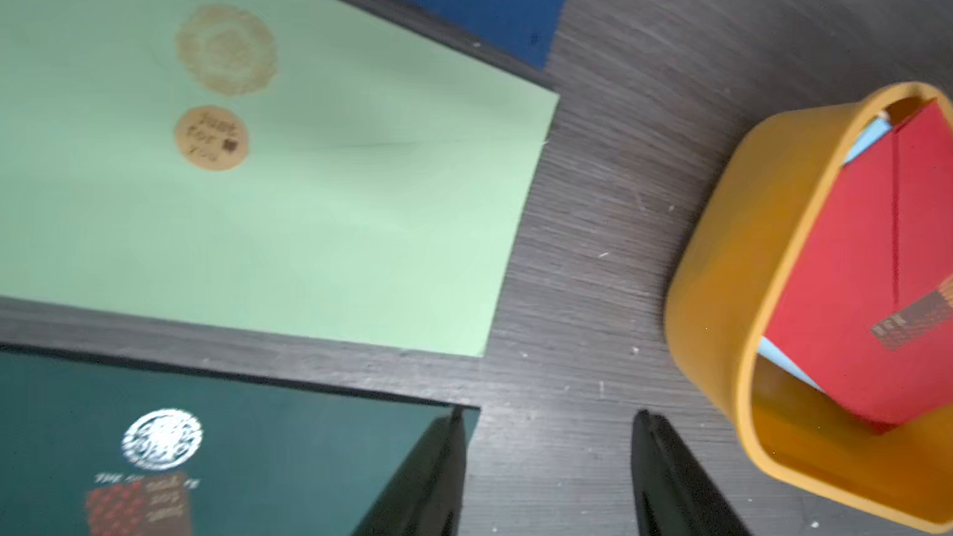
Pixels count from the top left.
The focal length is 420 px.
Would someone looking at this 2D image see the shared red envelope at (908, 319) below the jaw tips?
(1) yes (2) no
2
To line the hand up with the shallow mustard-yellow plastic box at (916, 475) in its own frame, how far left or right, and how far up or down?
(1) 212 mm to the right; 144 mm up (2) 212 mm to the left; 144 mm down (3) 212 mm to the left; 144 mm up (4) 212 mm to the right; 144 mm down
4
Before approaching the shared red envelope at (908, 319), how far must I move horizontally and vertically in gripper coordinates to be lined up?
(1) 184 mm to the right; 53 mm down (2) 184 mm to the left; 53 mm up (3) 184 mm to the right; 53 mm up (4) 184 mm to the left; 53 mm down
1
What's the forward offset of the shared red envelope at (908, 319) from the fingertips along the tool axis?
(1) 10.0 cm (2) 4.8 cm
1
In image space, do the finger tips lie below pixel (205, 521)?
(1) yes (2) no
2
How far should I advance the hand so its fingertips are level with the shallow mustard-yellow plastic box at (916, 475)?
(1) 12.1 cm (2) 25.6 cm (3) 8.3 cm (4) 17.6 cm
3
